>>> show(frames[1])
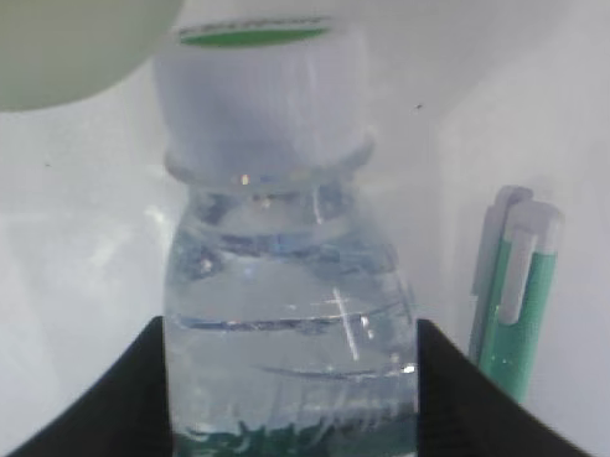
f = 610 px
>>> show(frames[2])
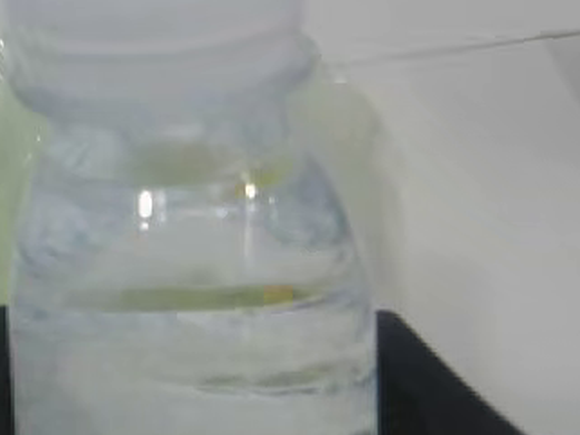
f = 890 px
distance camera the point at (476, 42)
Approximately 51.0 cm
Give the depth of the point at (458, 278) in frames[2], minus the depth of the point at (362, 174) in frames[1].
21.3 cm
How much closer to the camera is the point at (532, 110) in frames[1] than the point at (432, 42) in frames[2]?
33.4 cm
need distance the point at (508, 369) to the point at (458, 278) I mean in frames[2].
Approximately 4.5 cm
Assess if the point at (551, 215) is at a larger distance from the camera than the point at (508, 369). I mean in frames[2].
Yep
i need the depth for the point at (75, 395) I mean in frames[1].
Approximately 19.0 cm
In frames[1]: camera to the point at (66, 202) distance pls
Approximately 16.5 cm
